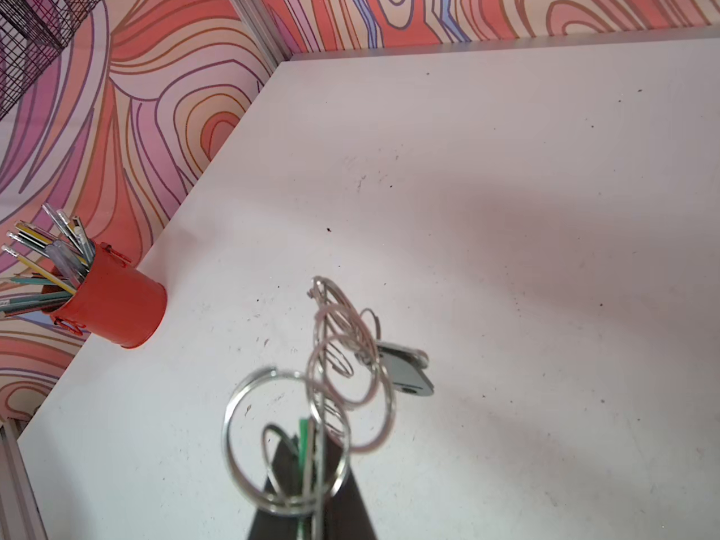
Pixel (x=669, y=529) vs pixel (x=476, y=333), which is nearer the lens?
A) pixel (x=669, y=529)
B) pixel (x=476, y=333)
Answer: A
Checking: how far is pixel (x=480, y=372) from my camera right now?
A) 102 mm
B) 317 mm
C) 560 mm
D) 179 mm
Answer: B
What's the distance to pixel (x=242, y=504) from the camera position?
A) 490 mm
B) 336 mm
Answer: B
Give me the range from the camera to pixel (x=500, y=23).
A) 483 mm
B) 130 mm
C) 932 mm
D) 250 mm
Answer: A
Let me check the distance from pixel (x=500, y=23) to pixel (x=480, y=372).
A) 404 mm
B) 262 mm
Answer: A
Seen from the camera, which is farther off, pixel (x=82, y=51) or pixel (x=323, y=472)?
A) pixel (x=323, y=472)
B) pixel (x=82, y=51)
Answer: B
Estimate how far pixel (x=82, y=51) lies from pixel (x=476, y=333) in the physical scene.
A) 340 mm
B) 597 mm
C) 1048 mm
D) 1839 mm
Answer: B
